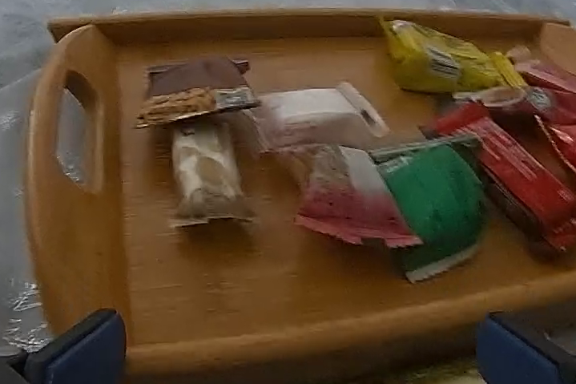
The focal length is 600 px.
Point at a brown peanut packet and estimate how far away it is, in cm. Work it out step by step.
Location: (191, 88)
Edges: (146, 97), (245, 79)
Size in pixels = sqrt((245 - 146)**2 + (97 - 79)**2) = 101 px
Real size ~ 4.8 cm
Depth = focal length * real size / size in pixels = 600 * 4.8 / 101 = 28.5 cm
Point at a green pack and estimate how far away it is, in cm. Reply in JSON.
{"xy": [437, 193], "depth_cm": 22.9}
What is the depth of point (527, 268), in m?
0.228
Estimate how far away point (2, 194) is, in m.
0.234
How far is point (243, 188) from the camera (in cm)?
25.1
